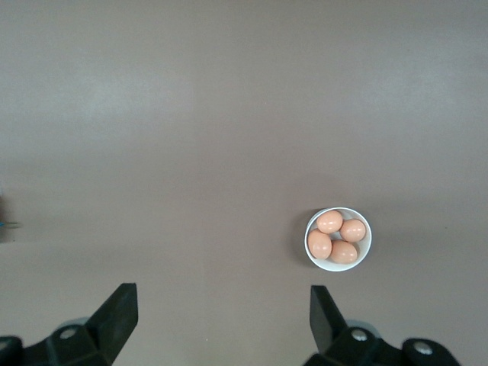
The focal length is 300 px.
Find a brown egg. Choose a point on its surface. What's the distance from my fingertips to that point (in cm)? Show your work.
Where the fingertips would meet: at (226, 291), depth ≈ 16.4 cm
Brown egg: at (345, 253), depth ≈ 51.7 cm
Ahead = object depth - fingertip depth = 51.7 - 16.4 = 35.3 cm
Right of the fingertips ≈ 18.5 cm
Down from the fingertips ≈ 6.2 cm
Total distance = √(ahead² + right² + down²) = √(35.3² + 18.5² + 6.2²) = 40.3 cm
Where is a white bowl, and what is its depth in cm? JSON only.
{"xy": [363, 245], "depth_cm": 53.5}
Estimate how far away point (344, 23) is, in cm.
50.5
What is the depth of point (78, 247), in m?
0.57
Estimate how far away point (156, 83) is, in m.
0.52
